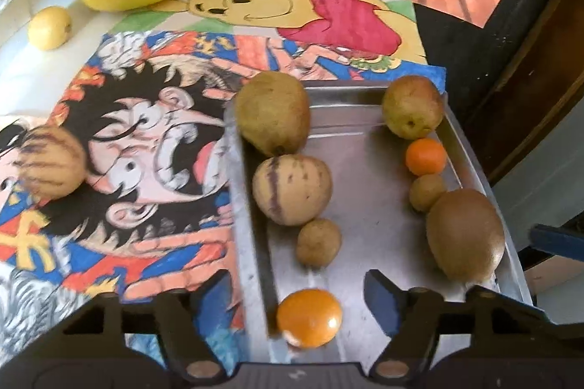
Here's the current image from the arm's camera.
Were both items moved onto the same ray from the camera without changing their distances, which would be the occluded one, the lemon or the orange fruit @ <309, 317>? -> the lemon
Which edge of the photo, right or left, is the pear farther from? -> left
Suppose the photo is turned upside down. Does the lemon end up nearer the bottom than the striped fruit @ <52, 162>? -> yes
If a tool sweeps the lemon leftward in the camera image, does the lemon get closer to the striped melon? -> no
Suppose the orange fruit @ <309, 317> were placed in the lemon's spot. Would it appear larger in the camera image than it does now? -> no
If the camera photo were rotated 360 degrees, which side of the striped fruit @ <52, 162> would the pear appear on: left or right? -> right
